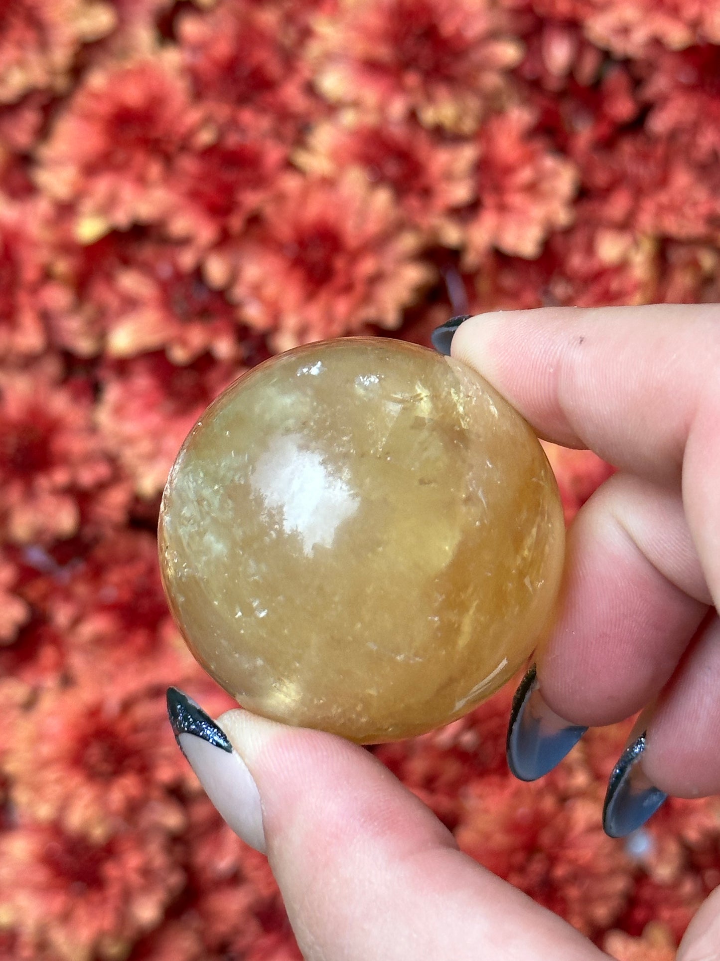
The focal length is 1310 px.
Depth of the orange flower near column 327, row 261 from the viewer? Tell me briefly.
Close to 27.3 centimeters.
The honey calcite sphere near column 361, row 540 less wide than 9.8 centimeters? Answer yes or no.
Yes.
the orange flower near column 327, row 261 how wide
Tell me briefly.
I'd estimate 3.9 centimeters.
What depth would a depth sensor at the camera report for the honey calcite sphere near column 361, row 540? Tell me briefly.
About 17.5 centimeters.
